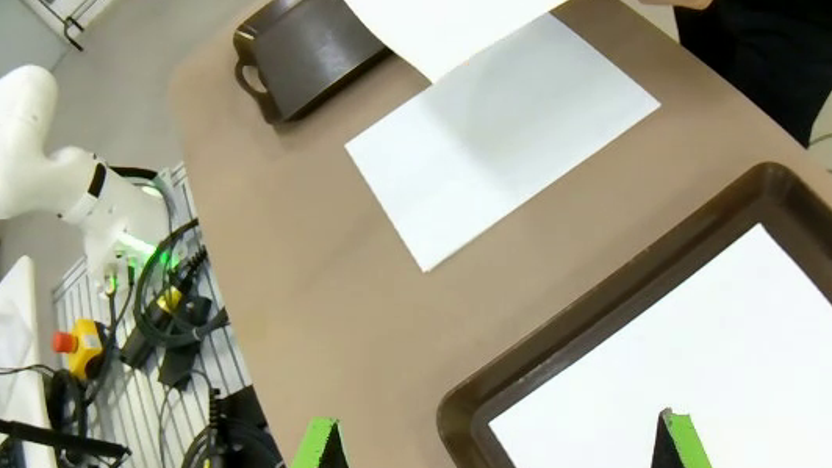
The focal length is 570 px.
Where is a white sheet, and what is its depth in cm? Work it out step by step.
Location: (471, 147)
Opposite edges: (385, 208), (601, 56)
Size in the image = √((601 − 385)² + (208 − 56)²) = 264 px
True size ≈ 29.4 cm
Depth = focal length × true size / size in the image = 570 × 29.4 / 264 = 63.5 cm
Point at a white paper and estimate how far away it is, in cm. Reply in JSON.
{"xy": [746, 349], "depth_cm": 43.5}
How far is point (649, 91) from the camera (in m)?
0.570
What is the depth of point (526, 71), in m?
0.625
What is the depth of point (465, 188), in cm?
58.1
